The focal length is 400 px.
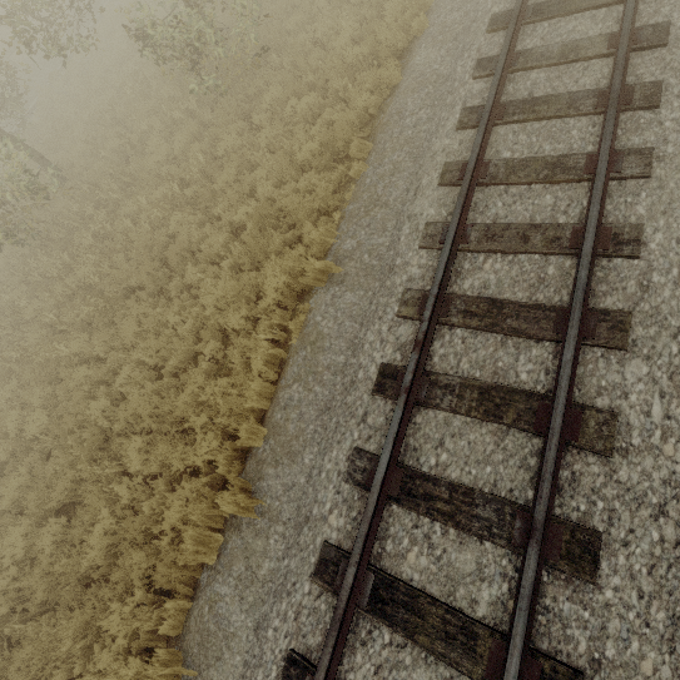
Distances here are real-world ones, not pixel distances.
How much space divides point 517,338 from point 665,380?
1.34m

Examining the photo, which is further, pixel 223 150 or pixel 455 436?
pixel 223 150

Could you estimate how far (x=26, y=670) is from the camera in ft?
19.4

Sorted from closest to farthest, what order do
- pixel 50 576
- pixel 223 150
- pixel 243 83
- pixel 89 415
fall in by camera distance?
pixel 50 576, pixel 89 415, pixel 223 150, pixel 243 83

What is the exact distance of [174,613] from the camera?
544cm

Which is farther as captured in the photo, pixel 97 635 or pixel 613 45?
pixel 97 635

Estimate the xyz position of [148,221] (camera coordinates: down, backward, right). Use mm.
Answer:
(-2772, -9388, -4396)

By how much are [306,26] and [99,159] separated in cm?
744

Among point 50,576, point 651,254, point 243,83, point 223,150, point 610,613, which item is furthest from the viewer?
point 243,83

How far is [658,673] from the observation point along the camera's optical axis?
3.04 meters

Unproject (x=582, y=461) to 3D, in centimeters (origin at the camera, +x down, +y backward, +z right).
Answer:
(111, -363, 225)

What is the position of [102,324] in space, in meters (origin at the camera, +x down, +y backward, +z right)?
(-0.37, -9.38, -5.35)

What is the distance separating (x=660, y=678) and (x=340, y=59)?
10.7 m

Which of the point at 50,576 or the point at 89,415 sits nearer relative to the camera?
the point at 50,576

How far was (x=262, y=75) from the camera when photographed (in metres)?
10.4

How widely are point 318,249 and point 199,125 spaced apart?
21.5 feet

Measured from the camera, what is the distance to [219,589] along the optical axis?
16.8 ft

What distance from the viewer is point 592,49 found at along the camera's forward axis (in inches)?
201

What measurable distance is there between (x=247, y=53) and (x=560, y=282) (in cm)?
905

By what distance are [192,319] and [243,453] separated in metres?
2.94

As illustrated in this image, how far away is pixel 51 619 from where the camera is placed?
6.35m

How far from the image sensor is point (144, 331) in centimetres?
848

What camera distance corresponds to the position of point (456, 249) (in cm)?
498
